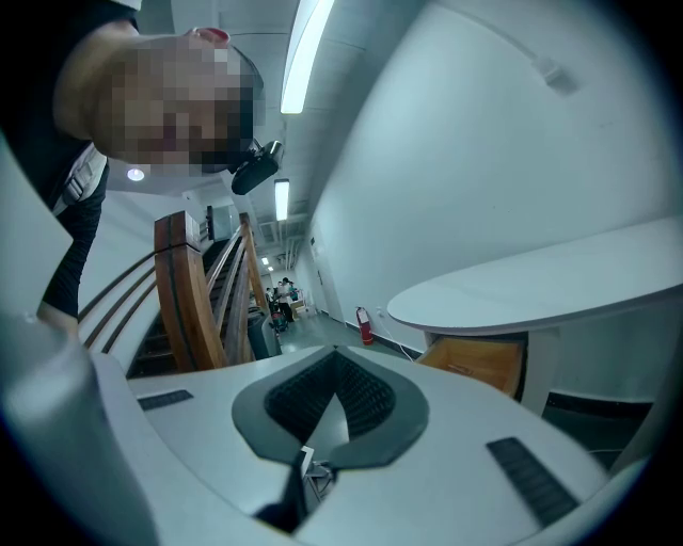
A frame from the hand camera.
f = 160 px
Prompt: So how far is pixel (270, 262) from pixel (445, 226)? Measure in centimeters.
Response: 446.6 cm

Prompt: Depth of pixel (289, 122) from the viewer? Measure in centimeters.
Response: 149.6 cm

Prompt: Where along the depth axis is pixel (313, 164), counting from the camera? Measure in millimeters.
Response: 2403 mm

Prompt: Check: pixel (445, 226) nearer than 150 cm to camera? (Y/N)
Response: Y

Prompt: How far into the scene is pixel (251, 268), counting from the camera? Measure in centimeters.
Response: 257.9 cm

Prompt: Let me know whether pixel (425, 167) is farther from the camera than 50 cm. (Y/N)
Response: Y

